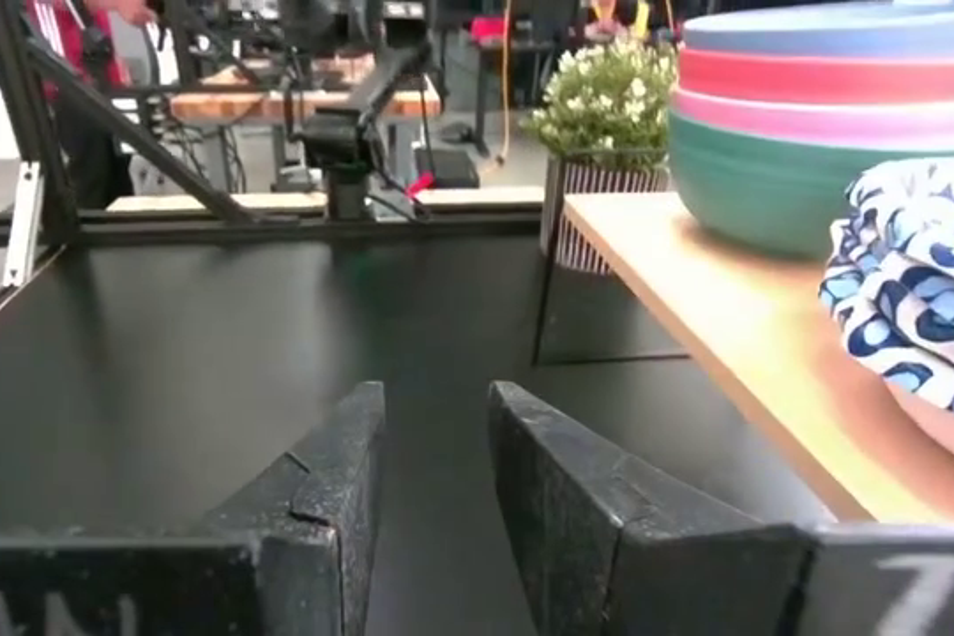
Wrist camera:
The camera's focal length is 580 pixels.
The sideways and vertical offset from the gripper's axis to the red bowl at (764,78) is 167 mm right and 67 mm up.
Along where the gripper points, the separation between its tips and the red bowl is 203 mm.
